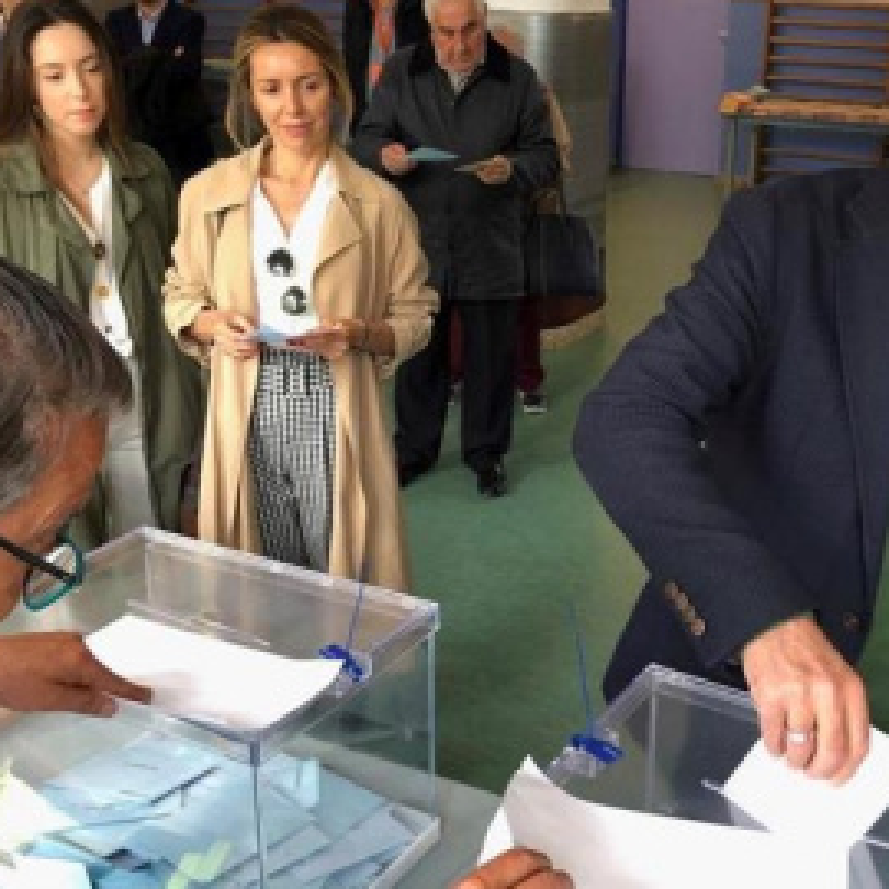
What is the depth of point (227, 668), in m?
1.411
